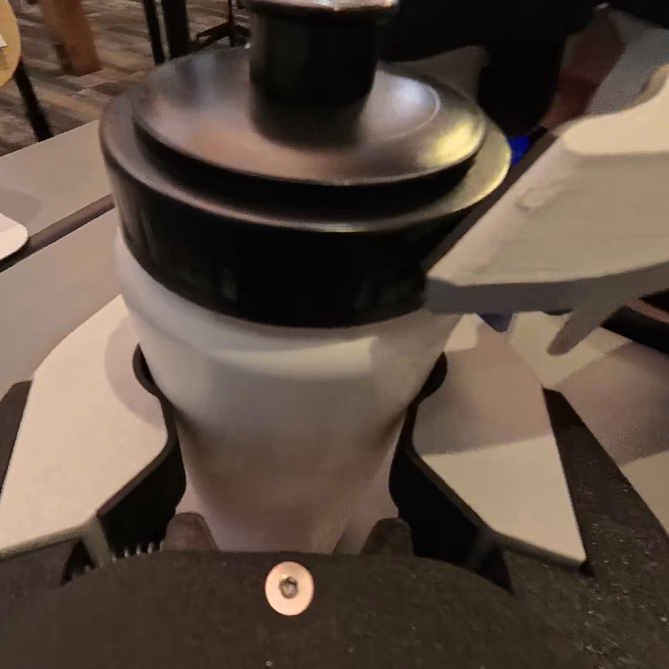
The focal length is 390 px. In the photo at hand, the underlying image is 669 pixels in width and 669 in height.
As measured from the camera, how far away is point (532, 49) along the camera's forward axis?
0.106 m

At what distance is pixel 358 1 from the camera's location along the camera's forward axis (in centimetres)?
4.7

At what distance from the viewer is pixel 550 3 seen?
91mm

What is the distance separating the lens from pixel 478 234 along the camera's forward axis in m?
0.048

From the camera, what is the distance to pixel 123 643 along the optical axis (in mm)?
44

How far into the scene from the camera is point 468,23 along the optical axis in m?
0.092

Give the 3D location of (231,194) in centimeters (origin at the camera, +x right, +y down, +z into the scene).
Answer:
(-1.3, -1.7, 4.6)

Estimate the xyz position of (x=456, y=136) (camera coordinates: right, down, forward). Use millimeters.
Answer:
(16, -27, 54)

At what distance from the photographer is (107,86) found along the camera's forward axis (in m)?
2.250

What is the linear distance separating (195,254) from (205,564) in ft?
0.133

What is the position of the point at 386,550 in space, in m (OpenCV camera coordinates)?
(0.007, 0.031, 0.060)

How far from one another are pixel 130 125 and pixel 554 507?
0.287 ft

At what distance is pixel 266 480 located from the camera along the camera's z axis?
0.288 ft

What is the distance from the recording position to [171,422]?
74mm
